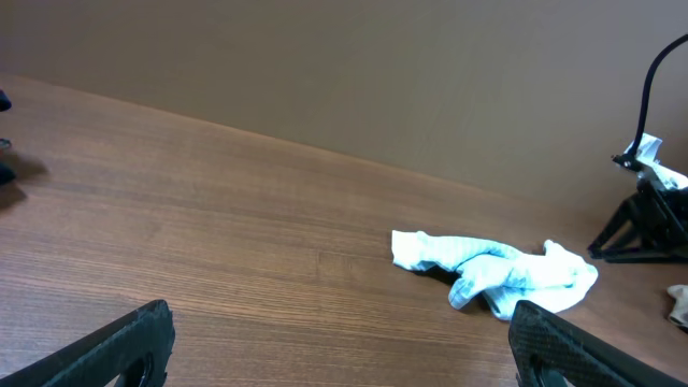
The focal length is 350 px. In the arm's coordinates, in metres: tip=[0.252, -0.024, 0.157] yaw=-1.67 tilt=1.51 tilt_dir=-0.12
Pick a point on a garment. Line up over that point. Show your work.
Garment: pixel (550, 278)
Where the gripper would land: below the picture
Offset right in the picture ≈ 0.289 m
Offset up in the picture ≈ 0.234 m
Picture right, in the arm's axes = (cos(yaw), sin(yaw)) = (cos(-1.67), sin(-1.67)) = (-0.099, -0.995)
Picture up, in the arm's axes = (-sin(yaw), cos(yaw)) = (0.995, -0.099)
Move = offset right × picture right + offset up × picture up = 0.289 × (-0.099, -0.995) + 0.234 × (0.995, -0.099) = (0.204, -0.311) m
Goal = tip + move = (0.252, -0.024) + (0.204, -0.311) = (0.456, -0.335) m
Length of the move = √(0.204² + (-0.311)²) = 0.372 m
Already lined up (within 0.02 m)? 0.372 ≥ 0.02, so no
